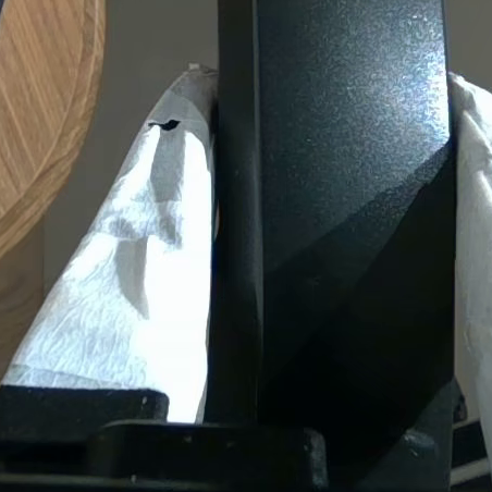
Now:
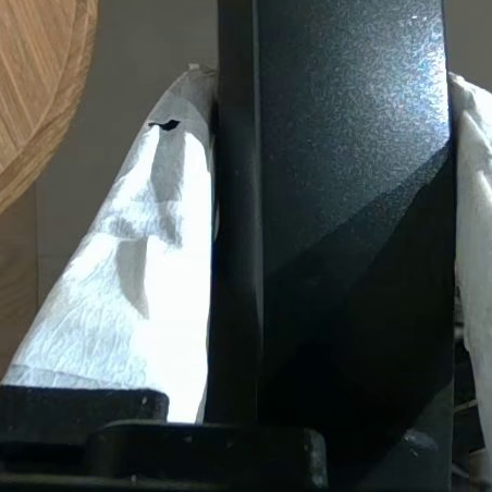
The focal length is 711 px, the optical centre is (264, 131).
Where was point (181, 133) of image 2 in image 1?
on the gripper
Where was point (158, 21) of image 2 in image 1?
[168, 48]
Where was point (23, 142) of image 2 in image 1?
[25, 185]
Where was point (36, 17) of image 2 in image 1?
[41, 60]
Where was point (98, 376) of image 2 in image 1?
on the gripper
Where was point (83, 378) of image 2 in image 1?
on the gripper
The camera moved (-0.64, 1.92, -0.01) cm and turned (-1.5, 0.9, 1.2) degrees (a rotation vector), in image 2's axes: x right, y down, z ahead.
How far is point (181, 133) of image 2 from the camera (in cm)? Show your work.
In image 1: it moves with the camera, so can't triangulate
Depth ~ 9.5 cm
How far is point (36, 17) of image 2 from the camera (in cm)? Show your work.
In image 1: (41, 60)
Lens distortion: small
Without the rotation = (41, 60) rotated by (1.5, -0.9, -1.2) degrees = (26, 46)
Shift in y = 46 - 17 = 29 px
Pixels from centre = 46 - 131 = -85 px
Depth = (focal length * move down - pixels from centre * move ahead) / shift = (711 * 1.92 - (-85) * (-0.01)) / 29 = (1365.12 - 0.85) / 29 = 1364.27 / 29 = 47.0 cm
